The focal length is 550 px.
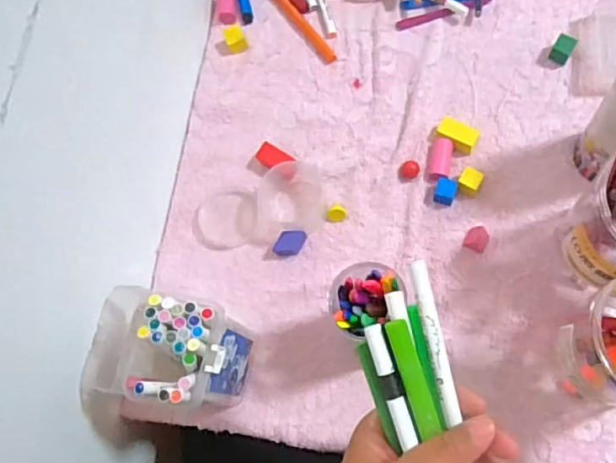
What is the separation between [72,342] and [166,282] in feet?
0.413

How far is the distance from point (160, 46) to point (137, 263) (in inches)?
8.56

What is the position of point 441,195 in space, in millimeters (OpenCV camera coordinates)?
(135, -36, 547)

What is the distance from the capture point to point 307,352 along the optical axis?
53.5 centimetres

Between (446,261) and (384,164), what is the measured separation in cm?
12.2

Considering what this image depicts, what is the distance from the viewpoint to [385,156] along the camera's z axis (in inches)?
22.87

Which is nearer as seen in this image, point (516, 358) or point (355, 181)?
point (516, 358)

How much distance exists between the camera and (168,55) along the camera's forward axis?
0.603 meters

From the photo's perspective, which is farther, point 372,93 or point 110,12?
point 372,93

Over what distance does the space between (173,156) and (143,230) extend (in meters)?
0.095

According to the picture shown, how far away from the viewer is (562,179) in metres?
0.541

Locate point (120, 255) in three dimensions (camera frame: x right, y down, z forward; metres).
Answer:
(-0.171, 0.023, 0.536)

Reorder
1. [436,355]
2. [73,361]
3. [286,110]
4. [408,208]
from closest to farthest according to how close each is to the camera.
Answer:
[436,355], [73,361], [408,208], [286,110]

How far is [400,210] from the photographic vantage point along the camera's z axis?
563mm

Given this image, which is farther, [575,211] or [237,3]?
[237,3]

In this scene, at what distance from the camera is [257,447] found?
1.905ft

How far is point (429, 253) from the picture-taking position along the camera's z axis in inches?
21.20

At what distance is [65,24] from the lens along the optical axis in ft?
1.478

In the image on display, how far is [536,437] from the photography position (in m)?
0.470

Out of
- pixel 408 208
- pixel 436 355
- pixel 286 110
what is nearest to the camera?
pixel 436 355

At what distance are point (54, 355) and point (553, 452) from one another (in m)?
0.431

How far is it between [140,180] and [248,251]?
0.404 ft

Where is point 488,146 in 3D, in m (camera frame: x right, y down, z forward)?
(0.189, -0.089, 0.567)
